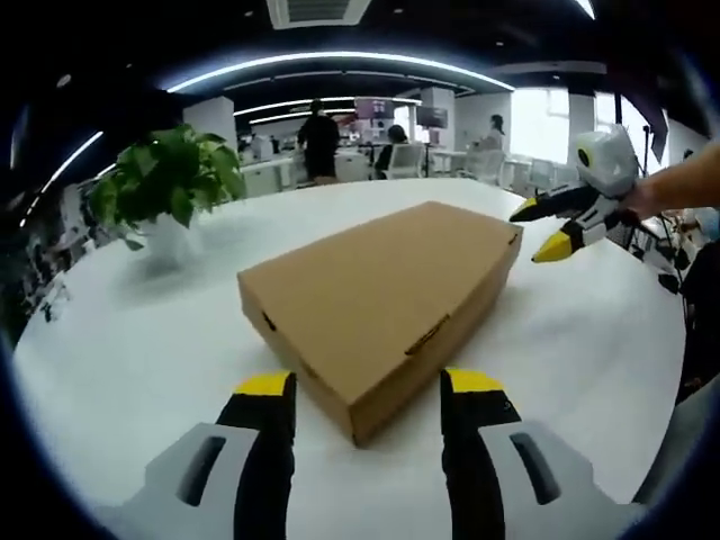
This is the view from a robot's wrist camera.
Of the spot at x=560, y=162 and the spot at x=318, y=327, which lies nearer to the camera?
The spot at x=318, y=327
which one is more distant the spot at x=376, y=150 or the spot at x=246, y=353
The spot at x=376, y=150
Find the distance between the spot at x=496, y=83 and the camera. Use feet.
About 11.7 feet
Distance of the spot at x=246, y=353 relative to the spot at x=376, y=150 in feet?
About 11.4 feet
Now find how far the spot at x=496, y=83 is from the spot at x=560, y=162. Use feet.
About 7.5 feet
